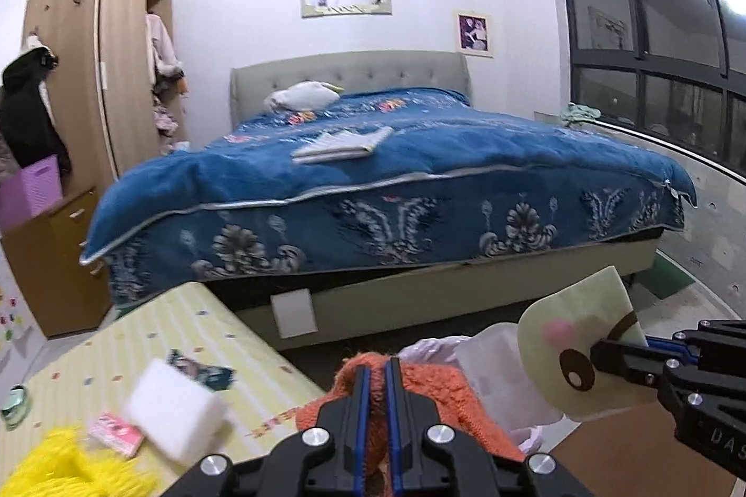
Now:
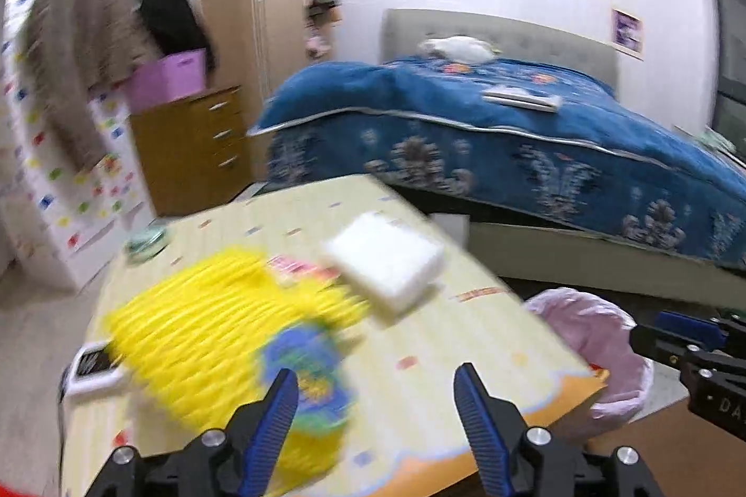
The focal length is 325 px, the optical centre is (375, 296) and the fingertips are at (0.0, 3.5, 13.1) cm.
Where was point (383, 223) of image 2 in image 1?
[169, 369]
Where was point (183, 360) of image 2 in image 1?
out of view
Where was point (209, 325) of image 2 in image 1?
out of view
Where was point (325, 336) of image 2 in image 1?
out of view
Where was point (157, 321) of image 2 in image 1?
out of view
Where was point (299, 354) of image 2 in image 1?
out of view
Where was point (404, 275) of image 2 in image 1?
[185, 429]
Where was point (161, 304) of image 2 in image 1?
out of view
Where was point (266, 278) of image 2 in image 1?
[78, 460]
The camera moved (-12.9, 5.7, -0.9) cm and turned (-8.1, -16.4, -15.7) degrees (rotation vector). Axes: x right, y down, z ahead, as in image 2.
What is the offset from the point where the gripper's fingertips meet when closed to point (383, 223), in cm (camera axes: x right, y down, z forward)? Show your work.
Match in image 1: (169, 369)
Lens distortion: too large to triangulate
Depth by eye ~ 30.7 cm
Right of the camera = (x - centre x) * depth / focal length = (383 - 375) * 30.7 / 325 = 0.8 cm
Down from the camera = (y - centre y) * depth / focal length = (223 - 296) * 30.7 / 325 = -6.9 cm
From the fingertips = (right, down, depth) - fingertips = (0.8, -6.9, 30.7) - (0.0, 3.5, 13.1) = (0.8, -10.4, 17.6) cm
Would closing now pinch that exact spot? no
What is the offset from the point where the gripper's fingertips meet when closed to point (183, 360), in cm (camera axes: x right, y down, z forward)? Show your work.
Match in image 1: out of view, so can't triangulate
Depth by eye ~ 14.5 cm
Right of the camera ~ -9.9 cm
Down from the camera ~ 3.3 cm
From the fingertips = (right, down, depth) - fingertips = (-9.9, 3.3, 14.5) - (0.0, 3.5, 13.1) = (-9.9, -0.2, 1.4) cm
Would closing now pinch that exact spot? no
